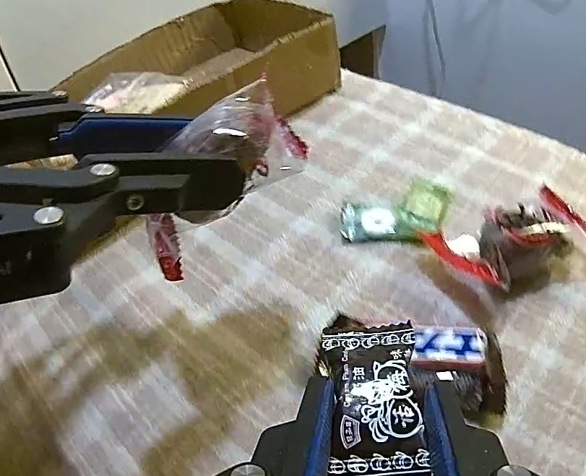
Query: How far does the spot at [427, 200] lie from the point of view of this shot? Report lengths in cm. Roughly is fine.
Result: 24
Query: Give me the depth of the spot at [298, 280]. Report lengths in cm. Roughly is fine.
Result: 23
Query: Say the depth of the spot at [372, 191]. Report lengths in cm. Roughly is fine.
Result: 26
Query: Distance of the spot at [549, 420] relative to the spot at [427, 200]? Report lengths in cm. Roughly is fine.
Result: 13
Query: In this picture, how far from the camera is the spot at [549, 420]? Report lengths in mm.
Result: 152
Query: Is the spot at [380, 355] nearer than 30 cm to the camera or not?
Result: yes
